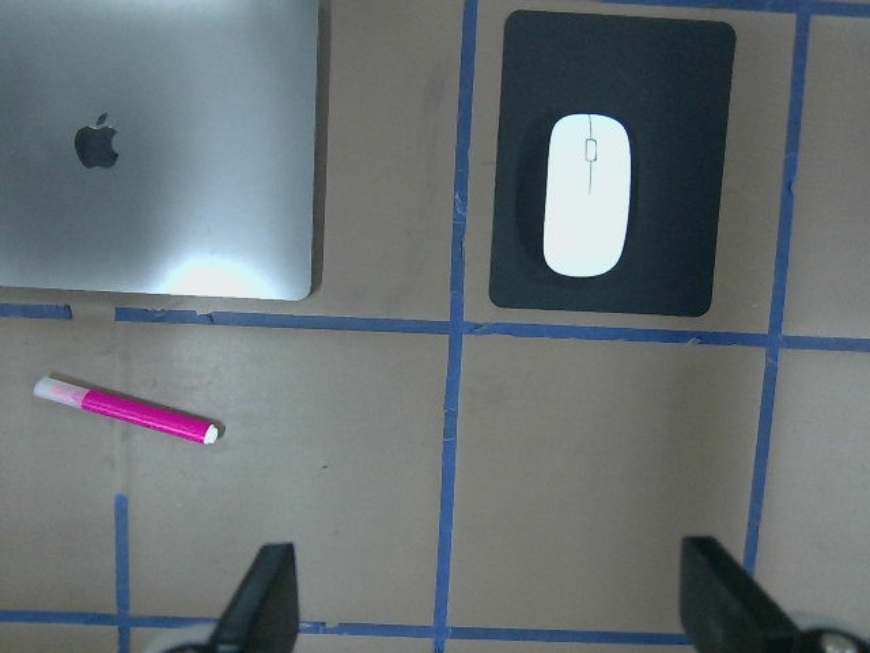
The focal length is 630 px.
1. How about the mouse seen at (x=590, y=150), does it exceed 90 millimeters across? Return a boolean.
false
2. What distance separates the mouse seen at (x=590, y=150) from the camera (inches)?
Estimated at 17.1 inches.
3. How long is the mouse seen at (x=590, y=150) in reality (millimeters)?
Looks like 111 millimeters.
